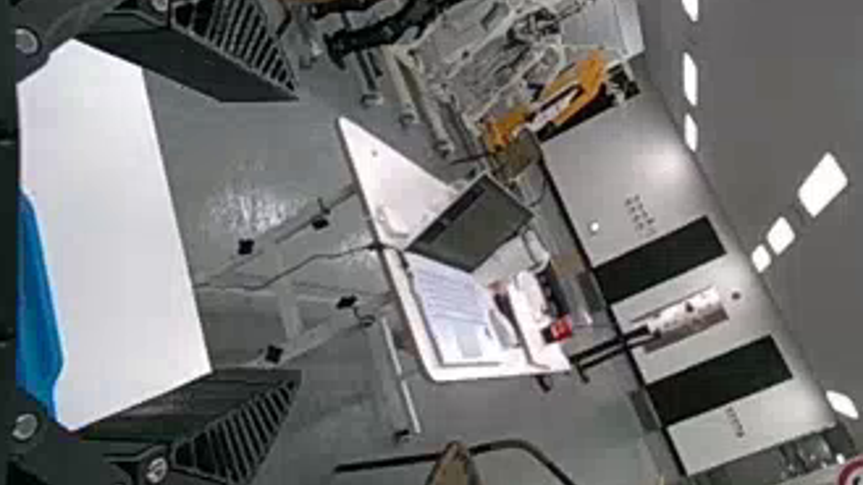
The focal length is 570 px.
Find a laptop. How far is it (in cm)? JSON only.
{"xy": [473, 221], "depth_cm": 125.2}
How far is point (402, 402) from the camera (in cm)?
220.3
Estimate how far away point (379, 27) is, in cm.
332.6
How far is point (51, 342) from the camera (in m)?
0.306
